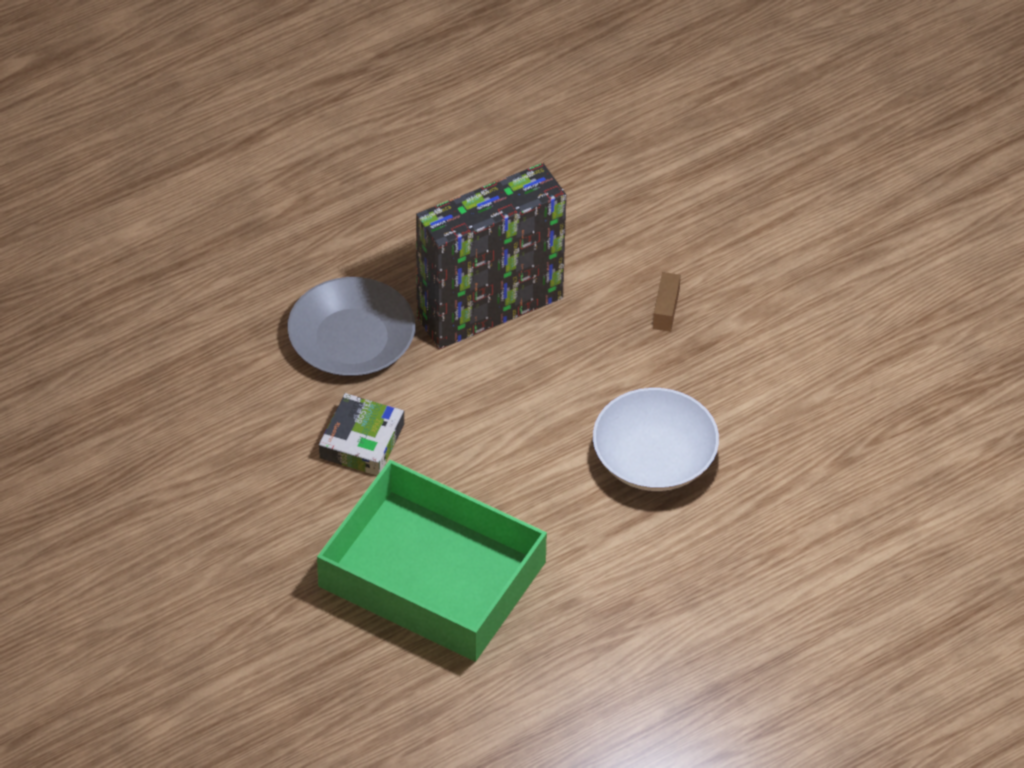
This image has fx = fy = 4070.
> If I'm looking through this camera, how far away is the box located at (361, 434)?
16.1 feet
> What's the range from the camera to the bowl located at (655, 438)?
16.2 feet
> Find the distance between the bin located at (432, 560) and the camera.
15.8 feet
> Tell me the distance between the camera and the block located at (666, 301).
16.5 feet
> In this picture, how far from the camera is the point at (557, 279)?
16.5 feet
> 40 feet: is the point at (782, 159) farther than that from the camera? Write 1 for yes and 0 for no.
0
